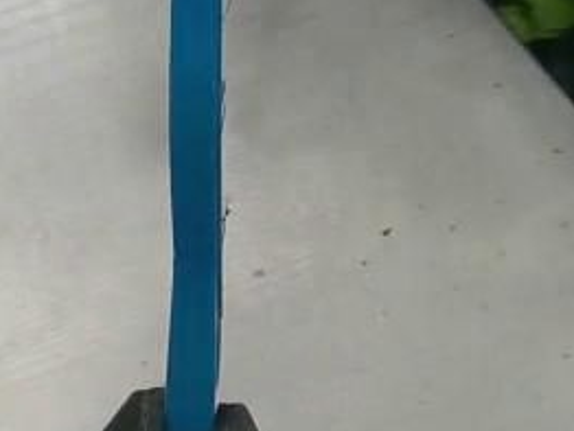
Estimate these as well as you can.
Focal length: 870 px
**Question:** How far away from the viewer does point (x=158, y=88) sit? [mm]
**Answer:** The camera is 281 millimeters from point (x=158, y=88).

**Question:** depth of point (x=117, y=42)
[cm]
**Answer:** Around 27.5 centimeters.

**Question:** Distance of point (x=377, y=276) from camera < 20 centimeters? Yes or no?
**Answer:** No.

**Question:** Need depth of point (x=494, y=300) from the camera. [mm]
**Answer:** Looks like 318 millimeters.

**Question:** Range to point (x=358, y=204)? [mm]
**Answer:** Estimated at 301 millimeters.

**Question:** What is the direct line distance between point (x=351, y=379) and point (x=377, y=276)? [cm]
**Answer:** About 4.1 centimeters, straight-line.

